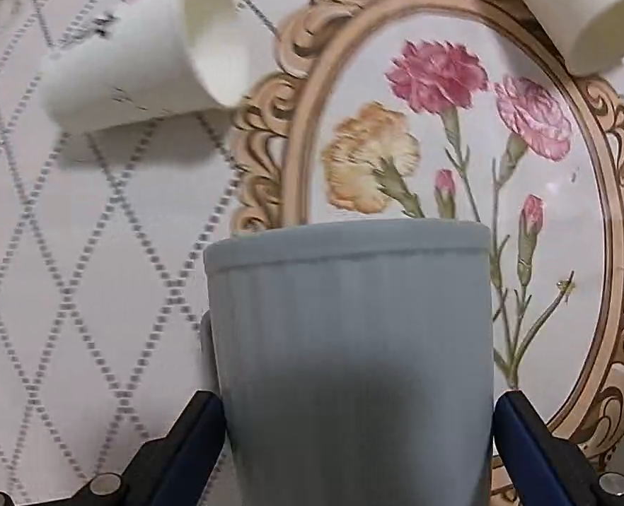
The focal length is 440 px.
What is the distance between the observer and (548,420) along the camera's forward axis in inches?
6.62

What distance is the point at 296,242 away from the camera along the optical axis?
0.09 m

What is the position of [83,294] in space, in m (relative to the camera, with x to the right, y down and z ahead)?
(-0.119, 0.020, 0.203)

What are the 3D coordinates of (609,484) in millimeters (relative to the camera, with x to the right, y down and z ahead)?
(58, 46, 62)

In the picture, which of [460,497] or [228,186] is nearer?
[460,497]

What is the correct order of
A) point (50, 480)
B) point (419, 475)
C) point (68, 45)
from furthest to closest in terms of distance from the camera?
1. point (50, 480)
2. point (68, 45)
3. point (419, 475)

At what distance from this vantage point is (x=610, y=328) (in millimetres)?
169

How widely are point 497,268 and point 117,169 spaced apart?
0.633 ft

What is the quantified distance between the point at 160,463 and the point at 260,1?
22.6 cm

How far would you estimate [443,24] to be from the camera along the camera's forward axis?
0.20 m

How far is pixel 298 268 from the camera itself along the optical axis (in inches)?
3.51

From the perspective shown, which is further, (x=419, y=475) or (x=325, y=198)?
(x=325, y=198)

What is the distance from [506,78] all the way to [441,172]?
6.4cm

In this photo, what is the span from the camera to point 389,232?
0.09 m

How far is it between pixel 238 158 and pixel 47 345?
14.5 cm

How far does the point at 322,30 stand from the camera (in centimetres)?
20.5

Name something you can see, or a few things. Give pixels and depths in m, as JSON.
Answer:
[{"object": "grey ribbed cup", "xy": [355, 408], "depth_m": 0.086}, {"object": "flowered tablecloth", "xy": [72, 252], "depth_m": 0.207}]

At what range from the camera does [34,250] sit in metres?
0.21
